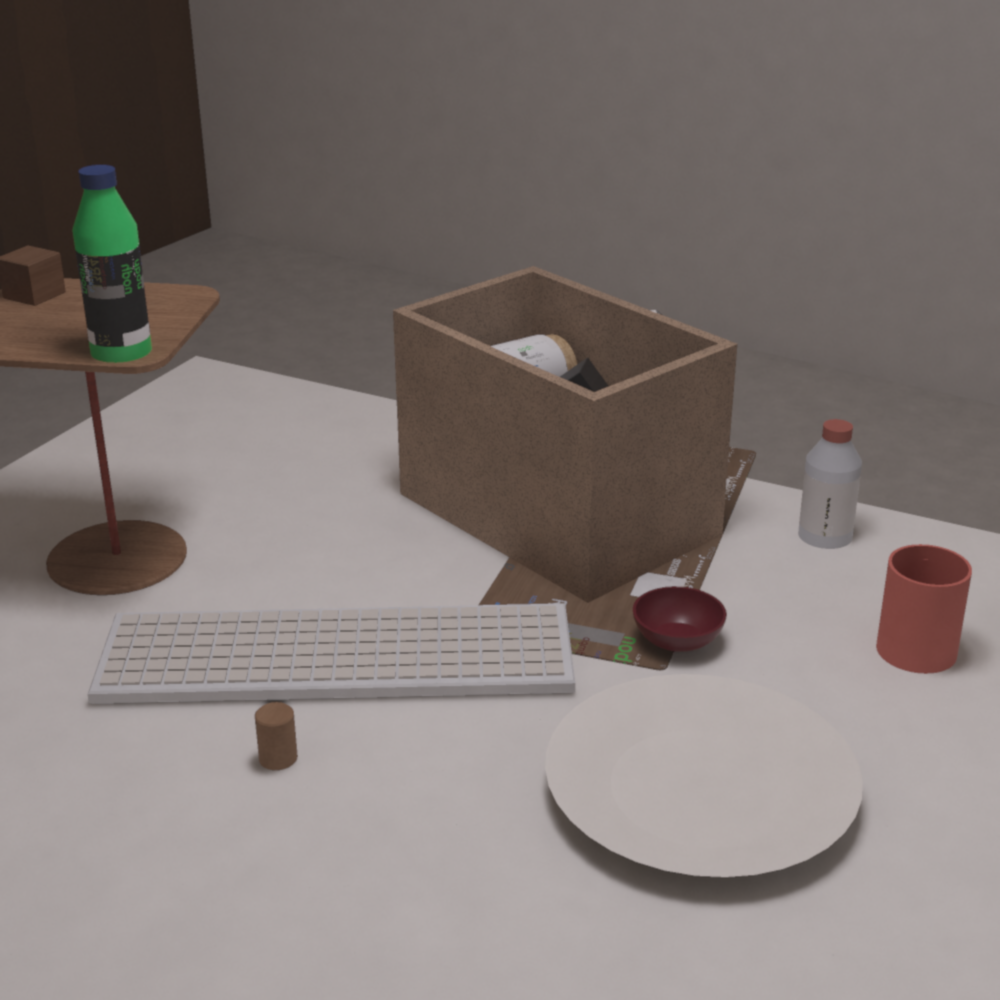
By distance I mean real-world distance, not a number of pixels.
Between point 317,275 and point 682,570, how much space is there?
328.1 centimetres

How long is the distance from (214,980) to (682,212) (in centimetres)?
327.2

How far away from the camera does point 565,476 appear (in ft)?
4.70

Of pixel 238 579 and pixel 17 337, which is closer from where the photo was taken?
pixel 17 337

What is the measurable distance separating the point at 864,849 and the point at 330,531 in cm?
68.2

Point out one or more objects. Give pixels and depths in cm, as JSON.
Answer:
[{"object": "mug", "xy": [923, 609], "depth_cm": 133.8}]

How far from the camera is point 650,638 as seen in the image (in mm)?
1381

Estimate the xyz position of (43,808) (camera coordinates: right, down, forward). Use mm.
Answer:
(-371, 251, 1210)

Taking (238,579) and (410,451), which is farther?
(410,451)

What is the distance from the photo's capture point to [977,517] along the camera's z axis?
328.3cm

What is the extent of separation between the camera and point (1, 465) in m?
3.51

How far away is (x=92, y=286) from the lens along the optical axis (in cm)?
129.7

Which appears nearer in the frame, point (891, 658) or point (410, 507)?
point (891, 658)

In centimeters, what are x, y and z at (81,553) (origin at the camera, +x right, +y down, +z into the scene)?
(-43.4, 5.6, 154.7)

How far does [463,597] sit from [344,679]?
0.633 ft

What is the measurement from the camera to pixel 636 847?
1145 mm

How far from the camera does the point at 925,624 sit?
1344 millimetres

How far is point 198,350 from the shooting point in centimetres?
411.1
